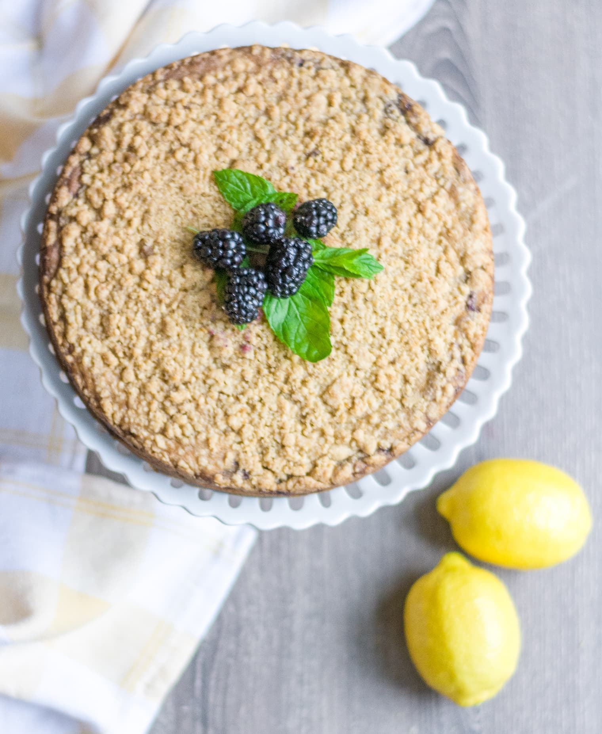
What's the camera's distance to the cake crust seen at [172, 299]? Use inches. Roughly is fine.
23 inches
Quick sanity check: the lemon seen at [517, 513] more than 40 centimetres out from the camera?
Yes
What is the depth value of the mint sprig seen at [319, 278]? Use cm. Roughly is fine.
56 centimetres
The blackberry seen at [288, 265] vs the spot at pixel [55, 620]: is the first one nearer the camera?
Yes
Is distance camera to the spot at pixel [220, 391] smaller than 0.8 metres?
Yes
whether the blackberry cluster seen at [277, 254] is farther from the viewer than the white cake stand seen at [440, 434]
No
